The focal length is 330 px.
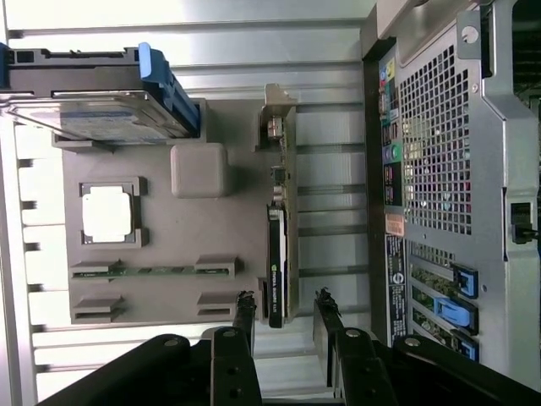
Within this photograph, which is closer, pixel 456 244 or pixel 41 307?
pixel 456 244

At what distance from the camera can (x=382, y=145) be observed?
0.30 meters

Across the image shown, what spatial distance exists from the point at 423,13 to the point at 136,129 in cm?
22.5

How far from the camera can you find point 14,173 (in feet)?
1.03

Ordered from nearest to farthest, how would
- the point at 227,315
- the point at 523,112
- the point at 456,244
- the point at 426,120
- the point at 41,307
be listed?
the point at 523,112 → the point at 456,244 → the point at 426,120 → the point at 227,315 → the point at 41,307

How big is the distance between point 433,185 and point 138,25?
0.30 m

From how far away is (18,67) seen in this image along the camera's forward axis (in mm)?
160

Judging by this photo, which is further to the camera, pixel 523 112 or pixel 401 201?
pixel 401 201

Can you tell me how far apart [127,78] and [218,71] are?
17.0 cm

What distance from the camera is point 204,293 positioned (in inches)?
12.44

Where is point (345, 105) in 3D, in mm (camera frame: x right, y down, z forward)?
(73, -98, 321)

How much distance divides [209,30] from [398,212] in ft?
0.80

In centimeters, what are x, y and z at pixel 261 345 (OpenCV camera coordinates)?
(-0.8, 13.7, 32.8)

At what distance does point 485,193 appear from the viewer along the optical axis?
170mm

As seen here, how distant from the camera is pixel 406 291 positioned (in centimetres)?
31.3

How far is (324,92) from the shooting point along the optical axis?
32.0 centimetres

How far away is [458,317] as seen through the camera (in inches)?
7.52

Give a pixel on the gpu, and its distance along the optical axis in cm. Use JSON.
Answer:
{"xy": [281, 228], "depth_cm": 24.1}
